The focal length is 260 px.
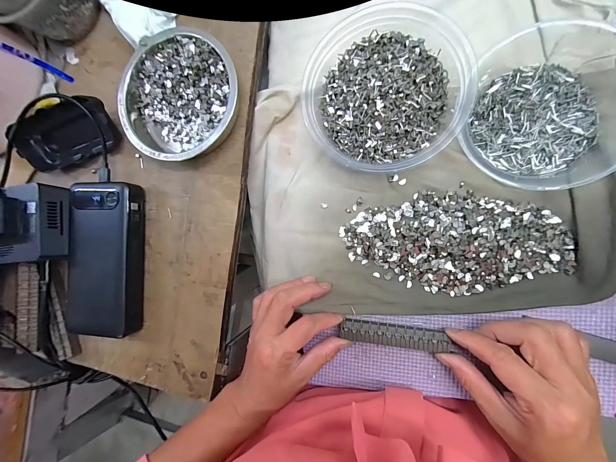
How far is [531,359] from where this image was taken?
0.191 meters

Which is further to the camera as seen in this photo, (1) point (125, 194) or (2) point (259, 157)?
(2) point (259, 157)

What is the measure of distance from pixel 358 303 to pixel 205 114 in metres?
0.242

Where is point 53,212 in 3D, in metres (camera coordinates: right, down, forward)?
(-0.251, -0.018, 0.260)

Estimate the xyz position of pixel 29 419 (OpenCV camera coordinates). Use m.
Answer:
(-0.386, 0.261, 0.366)

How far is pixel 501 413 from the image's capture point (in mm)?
200

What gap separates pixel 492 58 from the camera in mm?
255

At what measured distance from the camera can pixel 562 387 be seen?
177 mm

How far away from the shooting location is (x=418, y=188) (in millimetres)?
251

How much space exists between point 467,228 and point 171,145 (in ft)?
0.960

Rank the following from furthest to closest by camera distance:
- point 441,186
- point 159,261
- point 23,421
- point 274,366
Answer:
point 23,421, point 159,261, point 441,186, point 274,366

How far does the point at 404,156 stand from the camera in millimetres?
232

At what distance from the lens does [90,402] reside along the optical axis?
0.461 m

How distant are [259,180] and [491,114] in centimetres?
23.8

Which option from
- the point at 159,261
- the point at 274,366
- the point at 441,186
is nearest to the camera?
the point at 274,366

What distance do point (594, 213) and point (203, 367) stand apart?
0.373m

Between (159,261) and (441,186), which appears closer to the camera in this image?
(441,186)

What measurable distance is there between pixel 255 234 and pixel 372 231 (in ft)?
0.489

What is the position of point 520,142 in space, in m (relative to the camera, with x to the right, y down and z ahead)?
(0.177, -0.074, 0.220)

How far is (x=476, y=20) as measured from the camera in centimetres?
25.6

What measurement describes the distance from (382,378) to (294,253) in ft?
0.489

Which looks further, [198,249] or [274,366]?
[198,249]

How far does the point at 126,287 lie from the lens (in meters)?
0.258
